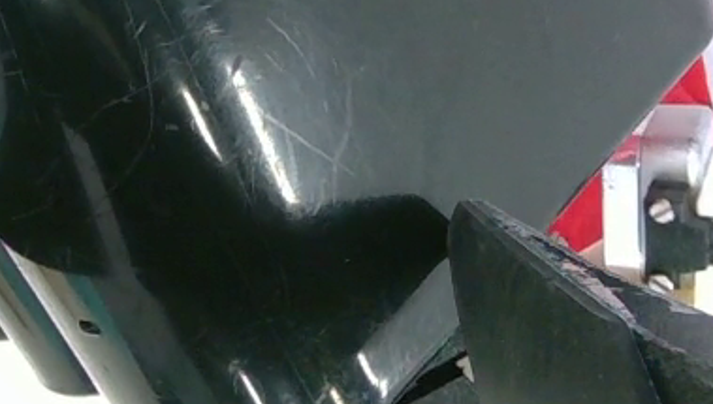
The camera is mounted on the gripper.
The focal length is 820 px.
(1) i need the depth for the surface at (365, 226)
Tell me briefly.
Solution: It's 0.141 meters away.
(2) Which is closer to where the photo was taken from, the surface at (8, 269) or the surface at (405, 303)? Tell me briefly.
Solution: The surface at (405, 303) is closest.
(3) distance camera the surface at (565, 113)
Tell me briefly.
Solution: It's 0.177 meters away.
